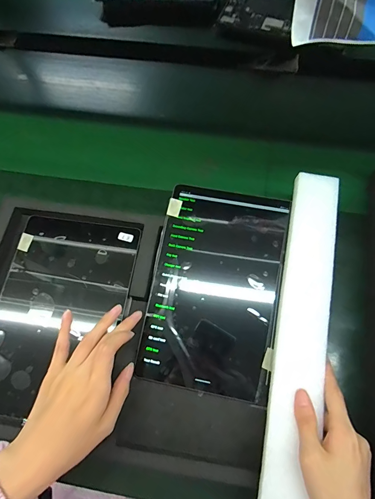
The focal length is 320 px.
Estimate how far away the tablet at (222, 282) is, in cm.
40.9
